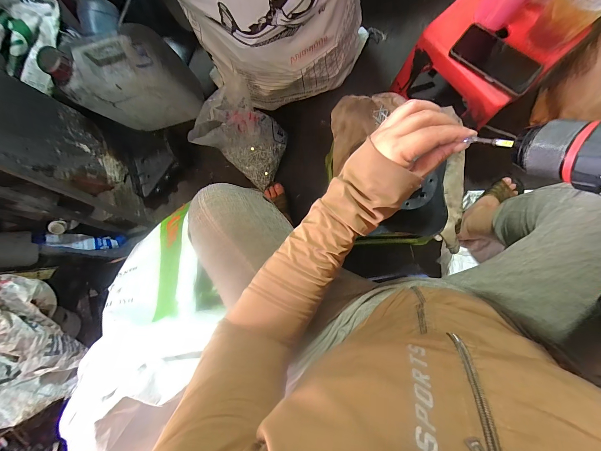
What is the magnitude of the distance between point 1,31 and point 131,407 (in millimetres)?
811

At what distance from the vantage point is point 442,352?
0.193 m

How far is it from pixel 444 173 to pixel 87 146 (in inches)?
33.99

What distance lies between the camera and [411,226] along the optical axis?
0.509 meters

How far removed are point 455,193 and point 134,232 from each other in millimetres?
847

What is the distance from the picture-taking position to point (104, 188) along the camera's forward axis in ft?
2.373

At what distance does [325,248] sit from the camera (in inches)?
10.78

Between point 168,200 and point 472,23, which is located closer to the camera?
point 472,23

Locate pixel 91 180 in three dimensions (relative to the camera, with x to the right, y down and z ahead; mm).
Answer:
(-550, -119, 687)

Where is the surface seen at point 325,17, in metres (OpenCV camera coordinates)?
(0.047, -0.388, 0.487)

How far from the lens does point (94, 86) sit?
1.885 feet

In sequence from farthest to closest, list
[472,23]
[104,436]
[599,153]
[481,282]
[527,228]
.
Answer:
[472,23], [527,228], [481,282], [104,436], [599,153]

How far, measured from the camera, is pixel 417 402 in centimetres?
15.5

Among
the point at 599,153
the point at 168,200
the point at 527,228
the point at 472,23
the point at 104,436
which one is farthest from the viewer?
the point at 168,200

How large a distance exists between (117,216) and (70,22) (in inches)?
24.23

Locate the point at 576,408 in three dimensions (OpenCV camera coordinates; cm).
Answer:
(15.9, 10.5, 15.1)

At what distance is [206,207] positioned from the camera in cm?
33.0

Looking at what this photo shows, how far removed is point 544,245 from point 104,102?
0.905 m

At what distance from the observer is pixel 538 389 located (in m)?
0.162

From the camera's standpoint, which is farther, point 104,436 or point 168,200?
point 168,200

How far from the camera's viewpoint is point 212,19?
0.440m

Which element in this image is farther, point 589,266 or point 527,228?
point 527,228

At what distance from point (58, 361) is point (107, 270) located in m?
0.302
